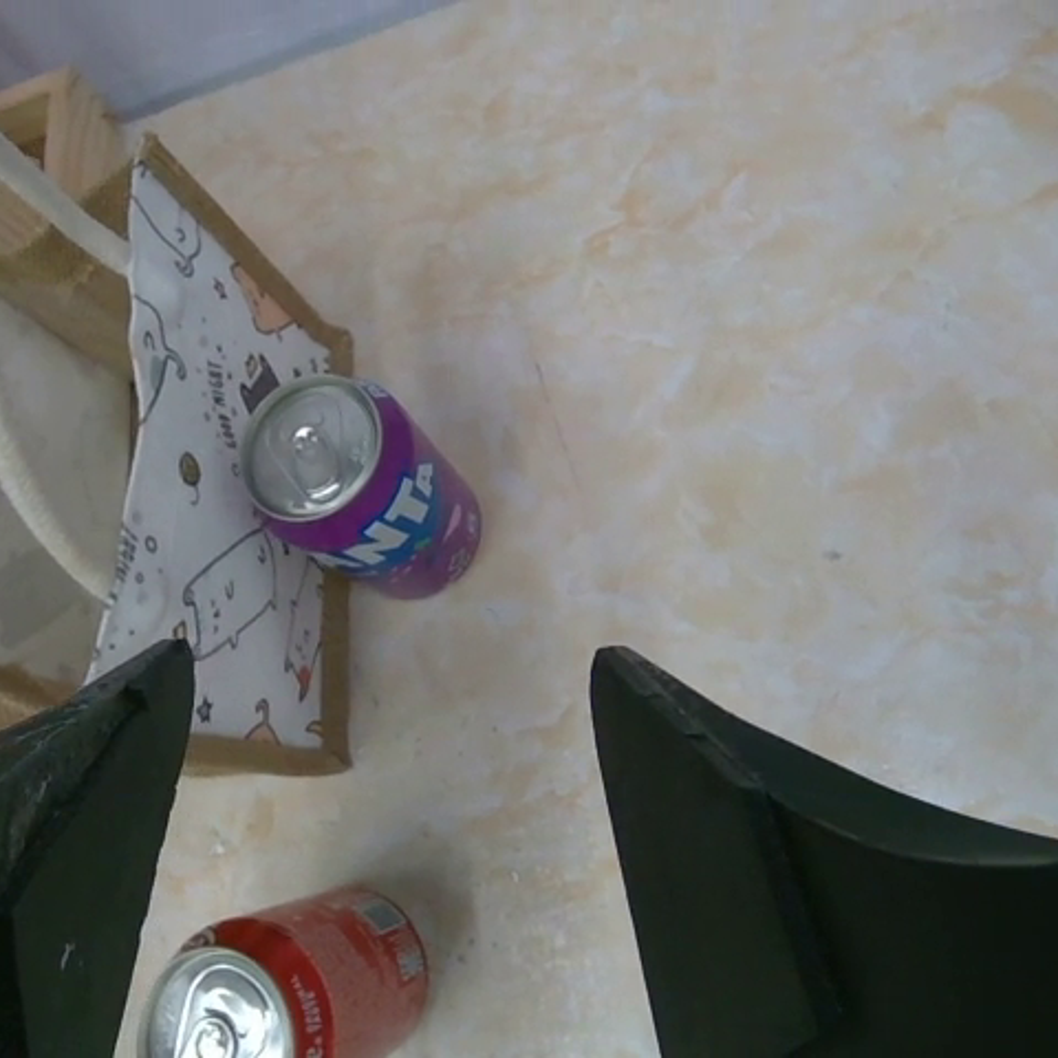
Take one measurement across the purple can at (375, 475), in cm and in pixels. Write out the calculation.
Physical span ≈ 6.1 cm
Edge pixels: (292, 545), (424, 435)
Apparent span = √((424 − 292)² + (545 − 435)²) = 172 px
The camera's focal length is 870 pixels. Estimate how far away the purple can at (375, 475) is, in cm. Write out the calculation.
Distance = focal length × physical span / apparent span = 870 × 6.1 / 172 = 30.9 cm
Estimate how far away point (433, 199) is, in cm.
45.0
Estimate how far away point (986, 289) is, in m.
0.347
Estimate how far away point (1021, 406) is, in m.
0.332
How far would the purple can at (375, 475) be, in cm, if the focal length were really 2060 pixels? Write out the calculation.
Distance = focal length × physical span / apparent span = 2060 × 6.1 / 172 = 73.1 cm
